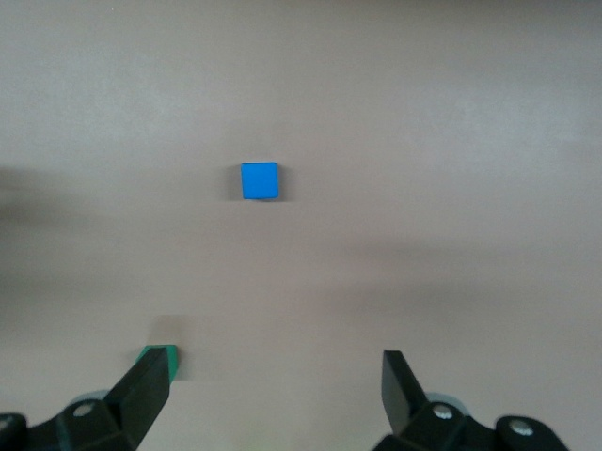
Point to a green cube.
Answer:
(174, 361)

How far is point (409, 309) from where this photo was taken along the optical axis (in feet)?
2.041

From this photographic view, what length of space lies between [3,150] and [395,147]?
583mm

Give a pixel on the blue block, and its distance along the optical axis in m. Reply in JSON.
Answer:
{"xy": [259, 180], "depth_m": 0.513}

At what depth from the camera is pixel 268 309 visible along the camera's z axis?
60.3 centimetres

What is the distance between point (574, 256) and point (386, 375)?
64.1cm

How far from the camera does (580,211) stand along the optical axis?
61.2cm

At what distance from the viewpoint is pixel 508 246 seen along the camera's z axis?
0.614m

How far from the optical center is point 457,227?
1.970 feet

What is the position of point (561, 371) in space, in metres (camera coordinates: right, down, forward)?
(0.478, 0.269, 0.668)

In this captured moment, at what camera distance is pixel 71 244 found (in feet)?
1.835

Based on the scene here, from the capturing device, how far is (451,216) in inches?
23.47

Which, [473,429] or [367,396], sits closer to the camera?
[473,429]

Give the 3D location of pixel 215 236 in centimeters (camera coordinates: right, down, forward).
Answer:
(-13.8, 1.5, 57.4)

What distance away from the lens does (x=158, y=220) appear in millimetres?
562

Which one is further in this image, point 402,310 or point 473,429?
point 402,310

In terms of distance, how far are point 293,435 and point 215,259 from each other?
35.5 centimetres

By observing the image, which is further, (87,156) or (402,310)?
(402,310)

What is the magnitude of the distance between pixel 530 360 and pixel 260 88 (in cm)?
66.7
